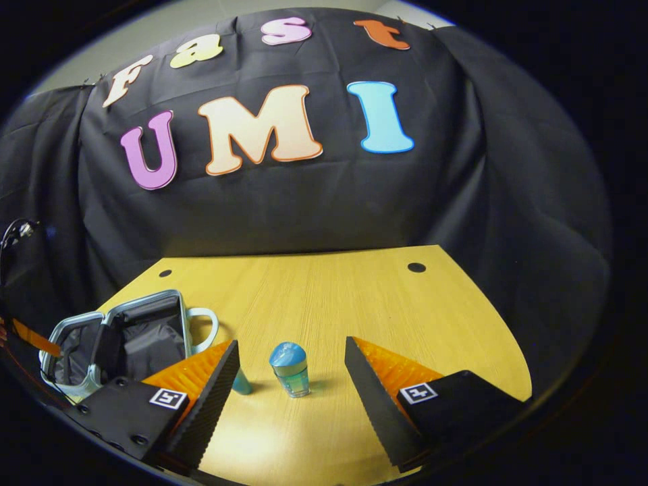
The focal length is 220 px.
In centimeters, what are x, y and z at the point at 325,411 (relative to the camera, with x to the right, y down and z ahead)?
(1.5, 27.2, 22.4)

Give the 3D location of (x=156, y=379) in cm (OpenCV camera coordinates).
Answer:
(-8.2, 8.0, 6.4)

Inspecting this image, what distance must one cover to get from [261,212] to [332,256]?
10.78 inches

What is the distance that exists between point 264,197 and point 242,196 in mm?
71

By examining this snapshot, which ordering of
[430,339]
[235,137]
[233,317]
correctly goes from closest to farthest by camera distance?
[430,339] < [233,317] < [235,137]

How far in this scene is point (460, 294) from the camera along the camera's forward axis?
454 mm

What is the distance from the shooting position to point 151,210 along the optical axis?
1.962ft

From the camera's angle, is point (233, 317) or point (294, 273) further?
point (294, 273)

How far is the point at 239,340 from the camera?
362 millimetres

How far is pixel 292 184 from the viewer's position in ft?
2.039

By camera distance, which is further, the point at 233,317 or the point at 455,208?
the point at 455,208

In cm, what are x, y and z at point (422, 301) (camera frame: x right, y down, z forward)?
(23.5, 14.9, 45.8)

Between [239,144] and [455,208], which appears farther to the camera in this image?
[455,208]

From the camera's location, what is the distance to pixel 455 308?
1.345ft

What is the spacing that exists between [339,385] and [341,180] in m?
0.588

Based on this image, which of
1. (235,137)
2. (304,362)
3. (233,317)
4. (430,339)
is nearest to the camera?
(304,362)

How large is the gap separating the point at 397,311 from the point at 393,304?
0.089 feet

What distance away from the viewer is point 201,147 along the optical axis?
1.795 ft

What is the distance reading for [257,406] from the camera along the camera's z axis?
0.740 ft

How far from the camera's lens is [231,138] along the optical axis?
55.7cm

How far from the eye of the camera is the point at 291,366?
0.190 m

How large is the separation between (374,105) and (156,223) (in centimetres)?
89.9

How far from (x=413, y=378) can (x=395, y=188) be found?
66.0 cm
